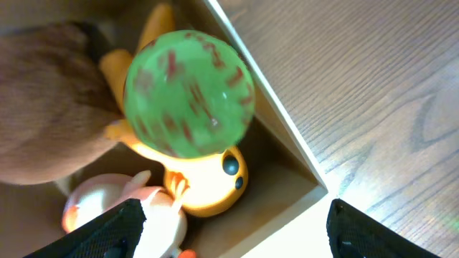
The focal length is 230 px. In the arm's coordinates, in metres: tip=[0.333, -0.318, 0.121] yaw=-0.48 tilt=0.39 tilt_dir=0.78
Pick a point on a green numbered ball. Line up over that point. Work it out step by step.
Green numbered ball: at (190, 92)
Going straight down, the gripper lands at: (217, 171)
Offset right in the image ~ -0.016 m
Offset up in the image ~ 0.048 m
Image right, in the arm's axes = (cos(yaw), sin(yaw)) = (cos(-0.48), sin(-0.48)) = (0.887, -0.462)
Image up, in the arm's axes = (-sin(yaw), cos(yaw)) = (0.462, 0.887)
Move = offset right * image right + offset up * image up = -0.016 * (0.887, -0.462) + 0.048 * (0.462, 0.887) = (0.008, 0.050) m
Goal = tip + move = (0.333, -0.318) + (0.008, 0.050) = (0.341, -0.268) m
Length of the move = sqrt(0.008**2 + 0.050**2) = 0.051 m
Already lined up (within 0.02 m)? 0.051 >= 0.02, so no
